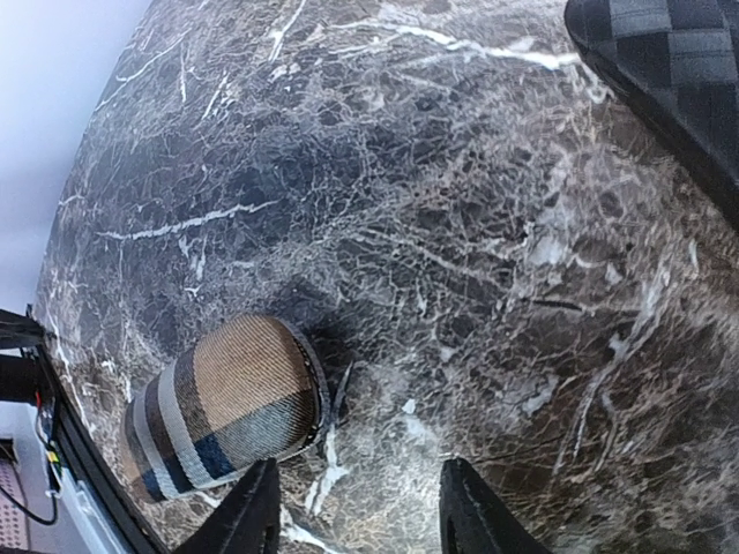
The black bumpy case at (670, 69) appears at a camera distance of 8.2 centimeters.
Straight-line distance, the spot at pixel (304, 199) to the black bumpy case at (670, 69): 16.6 centimeters.
The image puts the spot at pixel (528, 306) at a depth of 12.8 centimeters.
The spot at pixel (304, 199) appears at a camera distance of 19.4 centimeters.
